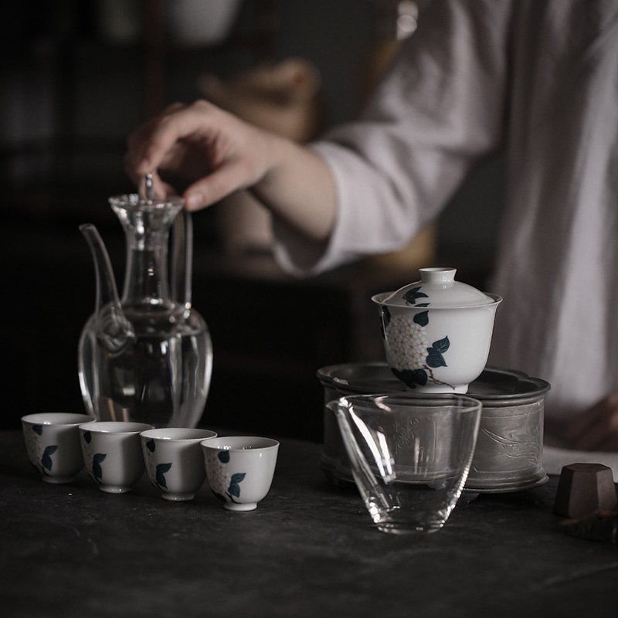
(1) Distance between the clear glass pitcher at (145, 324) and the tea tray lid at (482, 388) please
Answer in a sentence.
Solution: Between the clear glass pitcher at (145, 324) and the tea tray lid at (482, 388), the distance is 27.1 centimetres.
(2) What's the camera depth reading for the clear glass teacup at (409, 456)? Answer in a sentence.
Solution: Seen from the camera, the clear glass teacup at (409, 456) lies at a depth of 96.9 centimetres.
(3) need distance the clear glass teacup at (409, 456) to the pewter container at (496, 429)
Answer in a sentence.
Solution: The distance from the clear glass teacup at (409, 456) to the pewter container at (496, 429) is 10.3 centimetres.
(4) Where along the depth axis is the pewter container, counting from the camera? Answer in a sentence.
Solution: From the lens, the pewter container is about 104.6 centimetres away.
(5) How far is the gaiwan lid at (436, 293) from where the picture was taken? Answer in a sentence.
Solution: The gaiwan lid at (436, 293) has a depth from the camera of 103.8 centimetres.
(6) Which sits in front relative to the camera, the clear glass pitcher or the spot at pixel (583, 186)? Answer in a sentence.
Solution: Of the two, the clear glass pitcher and the spot at pixel (583, 186), the one nearest the camera is the clear glass pitcher.
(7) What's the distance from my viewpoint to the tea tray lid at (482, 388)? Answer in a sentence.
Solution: The camera's distance to the tea tray lid at (482, 388) comes out to 111.4 centimetres.
